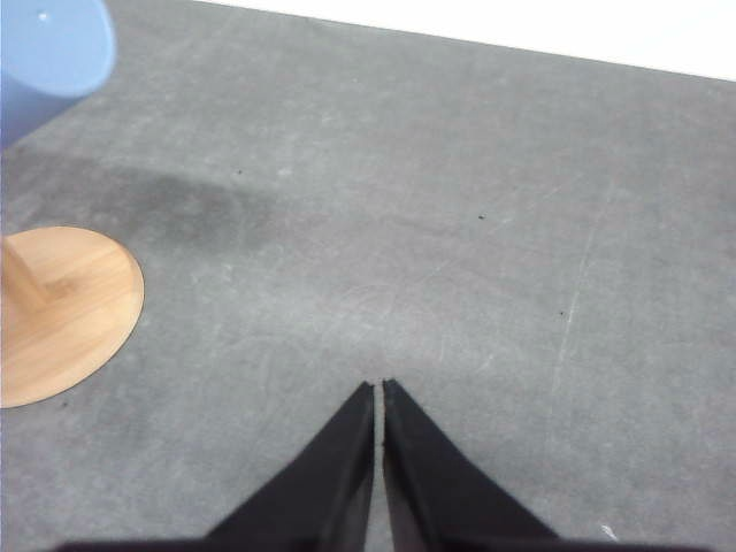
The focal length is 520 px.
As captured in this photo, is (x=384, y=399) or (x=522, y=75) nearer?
(x=384, y=399)

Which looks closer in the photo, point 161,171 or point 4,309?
point 4,309

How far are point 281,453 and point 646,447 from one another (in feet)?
0.784

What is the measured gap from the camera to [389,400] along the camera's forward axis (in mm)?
121

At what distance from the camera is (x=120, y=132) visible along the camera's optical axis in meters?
0.510

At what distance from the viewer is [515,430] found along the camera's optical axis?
1.141 feet

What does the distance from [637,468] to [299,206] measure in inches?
12.82

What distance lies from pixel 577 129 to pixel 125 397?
19.04 inches

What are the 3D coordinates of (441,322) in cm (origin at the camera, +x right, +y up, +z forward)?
(4.8, -3.7, 39.6)

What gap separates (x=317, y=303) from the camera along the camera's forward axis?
0.401 metres

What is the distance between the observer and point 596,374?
0.376 meters

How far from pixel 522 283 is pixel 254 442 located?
9.33 inches

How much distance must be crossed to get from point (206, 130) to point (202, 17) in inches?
8.73

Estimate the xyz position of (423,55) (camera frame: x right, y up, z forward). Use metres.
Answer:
(0.054, 0.258, 0.616)

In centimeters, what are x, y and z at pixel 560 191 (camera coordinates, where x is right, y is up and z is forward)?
(17.1, 7.8, 48.7)

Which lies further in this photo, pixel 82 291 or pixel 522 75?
pixel 522 75

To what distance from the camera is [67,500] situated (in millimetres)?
310

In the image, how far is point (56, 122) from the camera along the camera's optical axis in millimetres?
516

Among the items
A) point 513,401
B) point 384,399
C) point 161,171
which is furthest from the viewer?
point 161,171

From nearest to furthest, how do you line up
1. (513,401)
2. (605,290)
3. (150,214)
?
(513,401) < (605,290) < (150,214)

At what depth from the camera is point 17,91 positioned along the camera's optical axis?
7.07 inches

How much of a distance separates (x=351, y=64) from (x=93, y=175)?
0.299 metres

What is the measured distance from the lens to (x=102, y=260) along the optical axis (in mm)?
401
